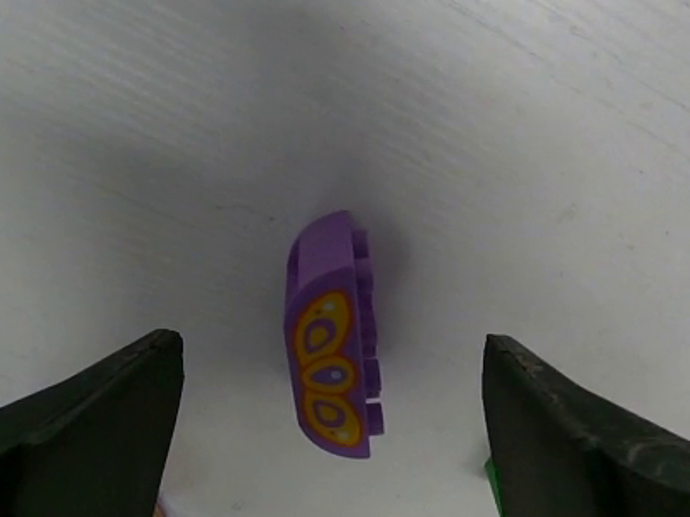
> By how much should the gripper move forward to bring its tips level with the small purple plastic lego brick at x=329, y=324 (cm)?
Still 1.3 centimetres.
